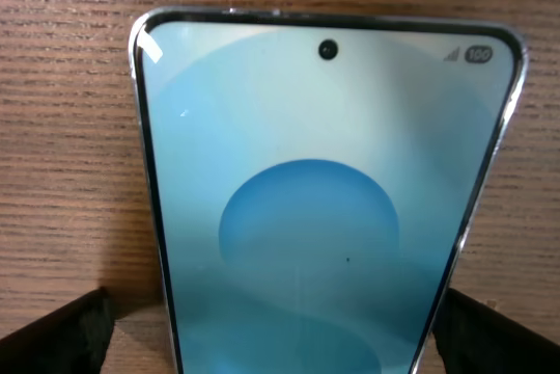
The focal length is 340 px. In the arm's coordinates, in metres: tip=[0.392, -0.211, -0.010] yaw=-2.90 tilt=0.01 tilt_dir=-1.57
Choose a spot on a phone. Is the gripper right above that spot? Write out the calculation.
Phone: at (325, 118)
Going straight down, the gripper lands at: (273, 307)
Offset right in the picture ≈ 0.011 m
Offset up in the picture ≈ 0.056 m
Picture right, in the arm's axes = (cos(yaw), sin(yaw)) = (cos(-2.90), sin(-2.90)) = (-0.971, -0.239)
Picture up, in the arm's axes = (-sin(yaw), cos(yaw)) = (0.239, -0.971)
Move = offset right * picture right + offset up * picture up = 0.011 * (-0.971, -0.239) + 0.056 * (0.239, -0.971) = (0.003, -0.057) m
Target = tip + move = (0.392, -0.211) + (0.003, -0.057) = (0.395, -0.268) m
Distance to move = sqrt(0.003^2 + (-0.057)^2) = 0.057 m
Lined up (within 0.02 m)? 0.057 >= 0.02, so no
